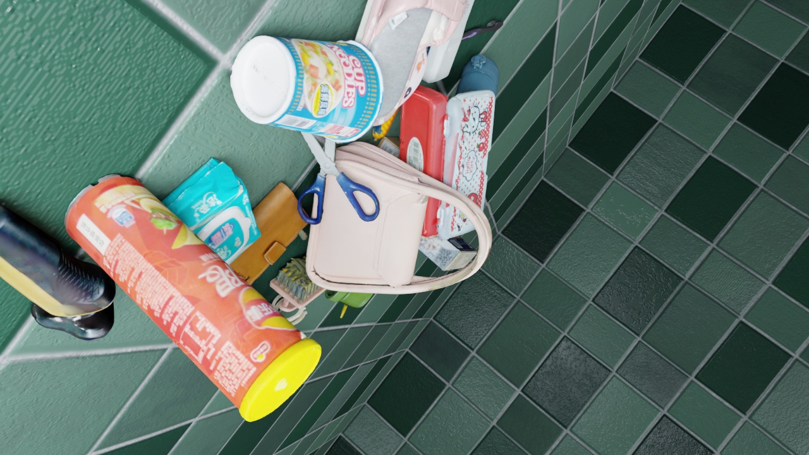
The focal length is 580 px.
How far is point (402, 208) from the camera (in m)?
0.71
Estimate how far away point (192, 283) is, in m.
0.41
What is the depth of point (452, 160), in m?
0.73
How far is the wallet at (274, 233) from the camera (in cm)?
71.3
